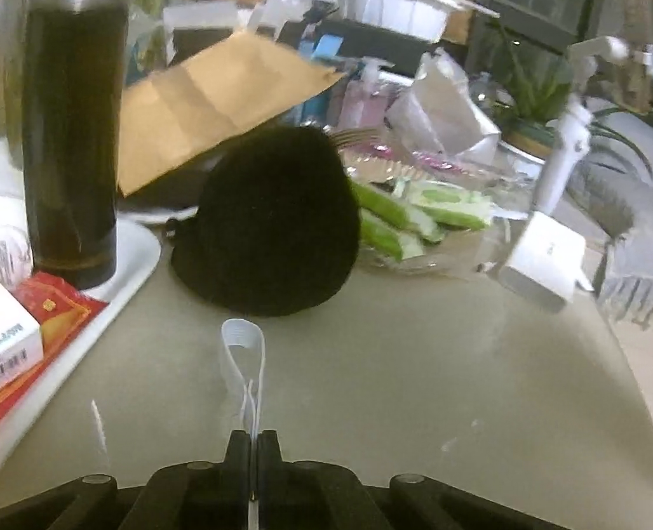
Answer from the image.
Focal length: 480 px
- Is the black soft pouch at 272,228 less than 20 cm out from the lens? Reply YES or NO.
- NO
- How far away does the point at 441,468 sit from the point where this was shot? No need to be exact.
- roughly 24 cm
- the depth at the dark bottle at 71,133? No need to be exact.
- roughly 24 cm
- How far does the camera sit from the point at 484,98? No need to be exact.
- roughly 115 cm
- When you look at this picture and think about how far things are from the camera, which would you say is nearer, the point at 371,173 or the point at 220,404?
- the point at 220,404
